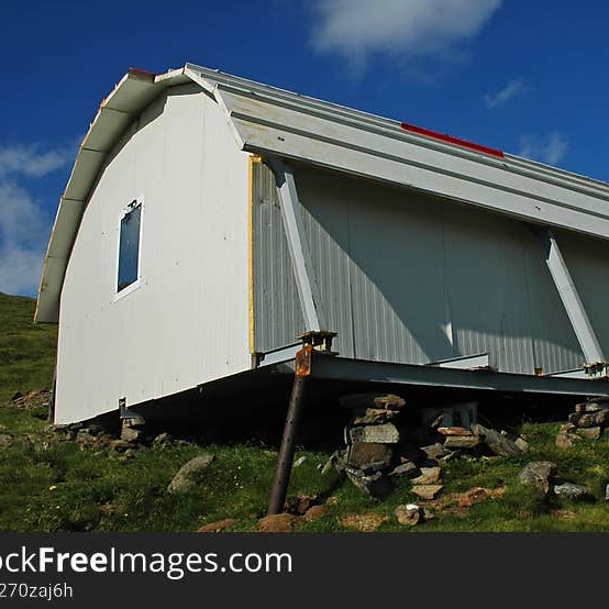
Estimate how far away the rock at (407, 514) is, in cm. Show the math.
Edge pixels: (394, 514), (423, 514)
Actual span ≈ 35.1 cm
Span in pixels = 423 - 394 = 29 px
Focal length ≈ 880 px
Depth = focal length · actual span / span in pixels = 880 · 35.1 / 29 = 1065.1 cm
